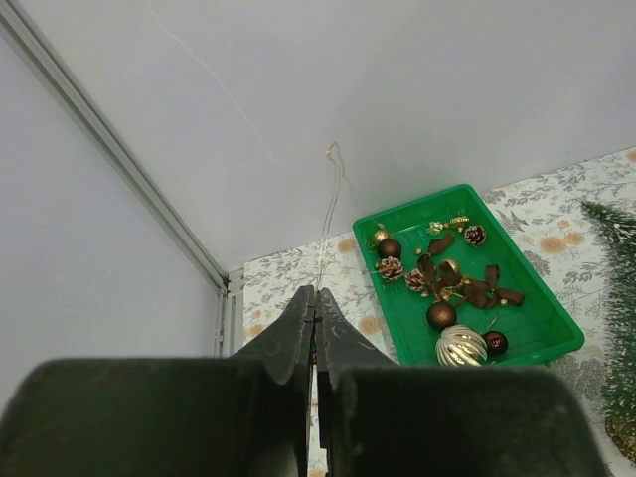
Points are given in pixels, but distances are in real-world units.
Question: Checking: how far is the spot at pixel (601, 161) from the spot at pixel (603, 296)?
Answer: 33.3 centimeters

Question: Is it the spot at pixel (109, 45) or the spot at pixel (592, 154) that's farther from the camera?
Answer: the spot at pixel (592, 154)

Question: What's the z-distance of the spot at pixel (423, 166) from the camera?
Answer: 75.4 centimeters

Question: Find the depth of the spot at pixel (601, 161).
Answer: 78.3 centimeters

